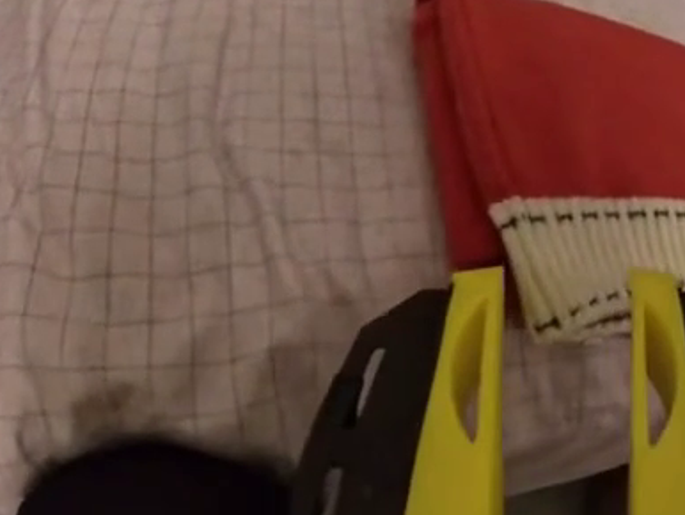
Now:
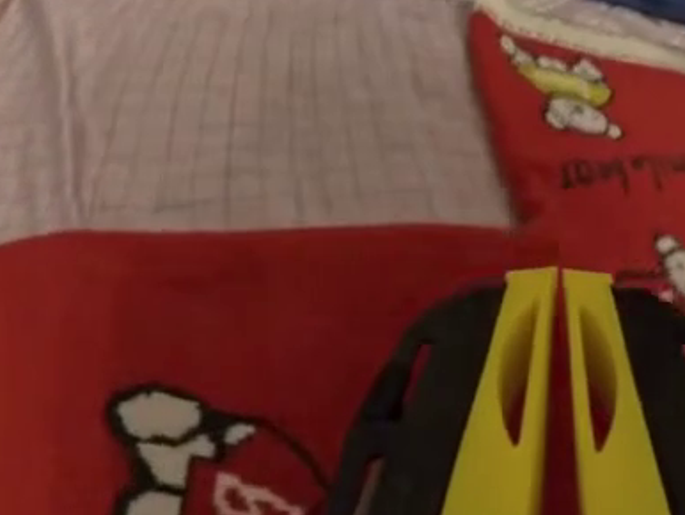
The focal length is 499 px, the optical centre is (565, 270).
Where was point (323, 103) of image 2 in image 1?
out of view
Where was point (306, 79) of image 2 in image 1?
out of view
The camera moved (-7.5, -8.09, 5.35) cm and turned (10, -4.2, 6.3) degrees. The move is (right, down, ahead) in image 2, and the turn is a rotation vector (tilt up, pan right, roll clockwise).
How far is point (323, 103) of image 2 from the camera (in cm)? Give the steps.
Same point in image 1: out of view, so can't triangulate
Depth by eye ≈ 31.3 cm
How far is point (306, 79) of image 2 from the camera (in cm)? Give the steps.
Same point in image 1: out of view, so can't triangulate
Depth by eye ≈ 32.3 cm
